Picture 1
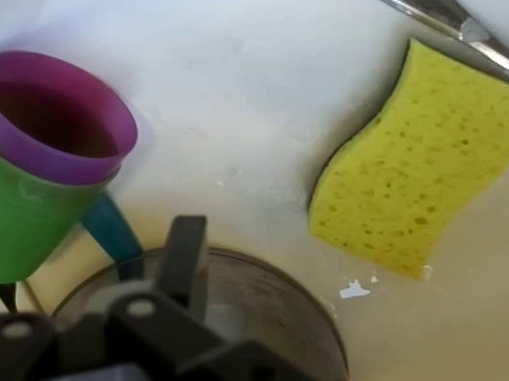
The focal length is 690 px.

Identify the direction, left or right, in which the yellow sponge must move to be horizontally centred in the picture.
Left
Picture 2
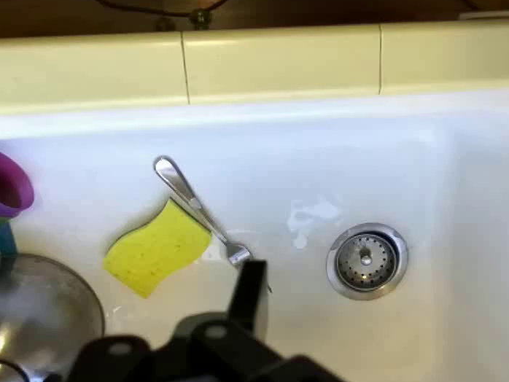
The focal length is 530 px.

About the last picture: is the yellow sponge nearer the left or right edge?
Left
